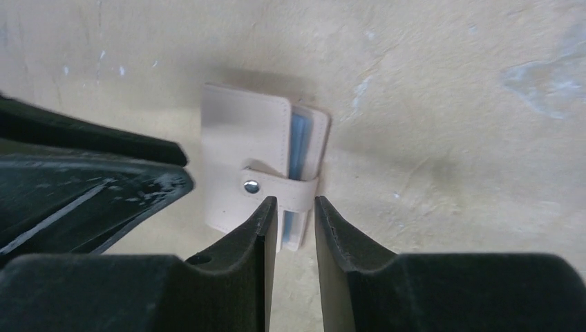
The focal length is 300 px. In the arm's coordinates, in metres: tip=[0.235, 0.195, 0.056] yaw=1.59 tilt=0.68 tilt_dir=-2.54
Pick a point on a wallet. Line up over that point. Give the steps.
Wallet: pixel (263, 133)
Where the gripper would land: (327, 171)
Error right in the picture ≈ -0.035 m
Error up in the picture ≈ 0.026 m
Picture right, in the arm's axes = (cos(yaw), sin(yaw)) = (cos(1.59), sin(1.59)) = (-0.019, 1.000)
Picture up, in the arm's axes = (-sin(yaw), cos(yaw)) = (-1.000, -0.019)
Move = error right × picture right + error up × picture up = -0.035 × (-0.019, 1.000) + 0.026 × (-1.000, -0.019) = (-0.025, -0.035) m
Target = tip + move = (0.235, 0.195) + (-0.025, -0.035) = (0.210, 0.160) m
Distance to move = √((-0.025)² + (-0.035)²) = 0.043 m
Lined up before the move (within 0.02 m)? 0.043 ≥ 0.02, so no
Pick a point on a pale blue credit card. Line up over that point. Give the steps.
Pale blue credit card: pixel (300, 121)
Where the gripper would land: (327, 171)
Error right in the picture ≈ -0.015 m
Error up in the picture ≈ 0.032 m
Picture right, in the arm's axes = (cos(yaw), sin(yaw)) = (cos(1.59), sin(1.59)) = (-0.019, 1.000)
Picture up, in the arm's axes = (-sin(yaw), cos(yaw)) = (-1.000, -0.019)
Move = error right × picture right + error up × picture up = -0.015 × (-0.019, 1.000) + 0.032 × (-1.000, -0.019) = (-0.032, -0.016) m
Target = tip + move = (0.235, 0.195) + (-0.032, -0.016) = (0.203, 0.179) m
Distance to move = √((-0.032)² + (-0.016)²) = 0.036 m
Lined up before the move (within 0.02 m)? 0.036 ≥ 0.02, so no
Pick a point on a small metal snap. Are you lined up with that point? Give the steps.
Small metal snap: pixel (251, 185)
Where the gripper would land: (327, 171)
Error right in the picture ≈ -0.044 m
Error up in the picture ≈ -0.008 m
Picture right, in the arm's axes = (cos(yaw), sin(yaw)) = (cos(1.59), sin(1.59)) = (-0.019, 1.000)
Picture up, in the arm's axes = (-sin(yaw), cos(yaw)) = (-1.000, -0.019)
Move = error right × picture right + error up × picture up = -0.044 × (-0.019, 1.000) + (-0.008) × (-1.000, -0.019) = (0.009, -0.044) m
Target = tip + move = (0.235, 0.195) + (0.009, -0.044) = (0.244, 0.151) m
Distance to move = √(0.009² + (-0.044)²) = 0.045 m
Lined up (within 0.02 m)? 0.045 ≥ 0.02, so no
